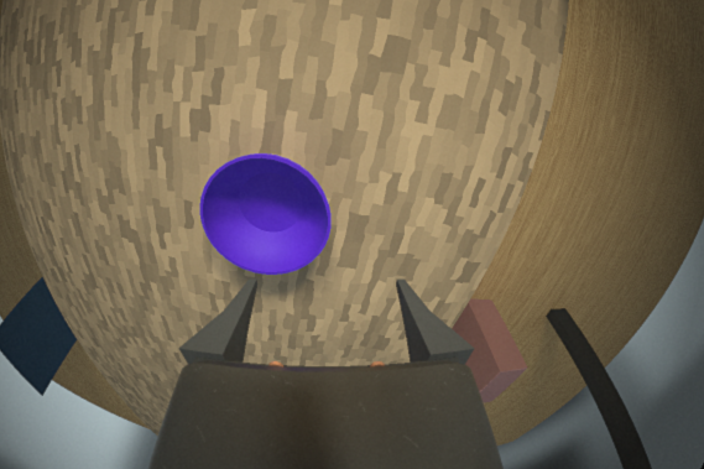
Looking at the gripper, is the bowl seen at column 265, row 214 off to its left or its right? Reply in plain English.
Hmm, left.
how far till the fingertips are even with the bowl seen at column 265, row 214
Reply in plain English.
Approximately 12.8 centimeters.
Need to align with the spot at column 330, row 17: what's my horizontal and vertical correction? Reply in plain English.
Needs 0.3 centimeters right and 15.9 centimeters up to point at the spot at column 330, row 17.
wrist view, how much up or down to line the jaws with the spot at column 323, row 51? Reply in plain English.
The spot at column 323, row 51 is 12.9 centimeters up.
